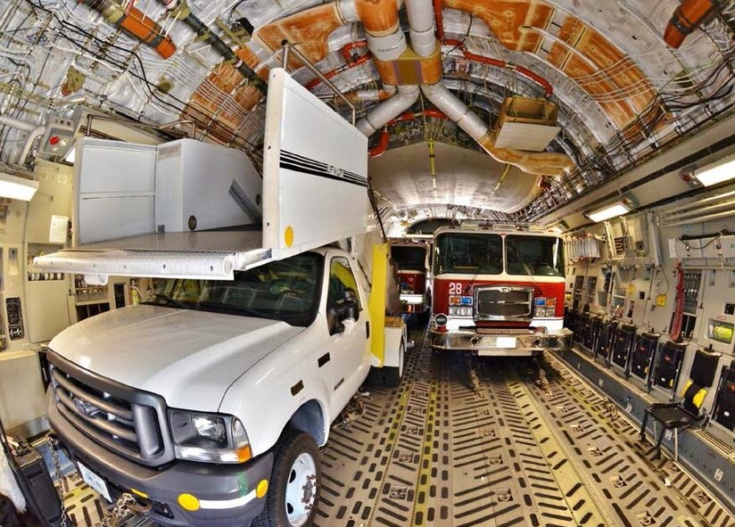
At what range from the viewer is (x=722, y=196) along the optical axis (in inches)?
154

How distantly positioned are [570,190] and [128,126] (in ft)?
24.8

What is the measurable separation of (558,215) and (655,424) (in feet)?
18.1

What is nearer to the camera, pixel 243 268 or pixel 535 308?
pixel 243 268

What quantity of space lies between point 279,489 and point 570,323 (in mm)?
7598

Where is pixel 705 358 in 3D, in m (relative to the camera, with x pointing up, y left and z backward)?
(-1.04, -3.71, -4.14)

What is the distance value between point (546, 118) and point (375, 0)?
304 centimetres

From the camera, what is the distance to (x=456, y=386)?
5836mm

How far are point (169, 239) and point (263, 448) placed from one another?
2.14 meters

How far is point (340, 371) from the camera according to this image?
356cm

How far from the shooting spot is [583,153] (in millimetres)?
6316

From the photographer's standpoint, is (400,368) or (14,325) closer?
(14,325)

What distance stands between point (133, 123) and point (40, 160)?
3.22 feet

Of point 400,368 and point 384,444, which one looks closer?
point 384,444

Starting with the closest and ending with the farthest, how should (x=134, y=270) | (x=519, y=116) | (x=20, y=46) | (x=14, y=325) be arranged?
(x=134, y=270), (x=20, y=46), (x=14, y=325), (x=519, y=116)

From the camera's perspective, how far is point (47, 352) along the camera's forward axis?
2906mm

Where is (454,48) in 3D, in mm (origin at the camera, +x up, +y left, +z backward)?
(2893, -1170, -5070)

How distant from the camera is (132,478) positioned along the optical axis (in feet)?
6.79

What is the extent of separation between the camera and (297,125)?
2814 mm

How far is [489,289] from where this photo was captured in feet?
20.3

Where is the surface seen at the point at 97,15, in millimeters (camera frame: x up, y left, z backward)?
(2103, 2288, -3195)

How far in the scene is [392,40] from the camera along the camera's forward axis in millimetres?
4156

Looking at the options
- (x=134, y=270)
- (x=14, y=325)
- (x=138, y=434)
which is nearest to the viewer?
(x=138, y=434)
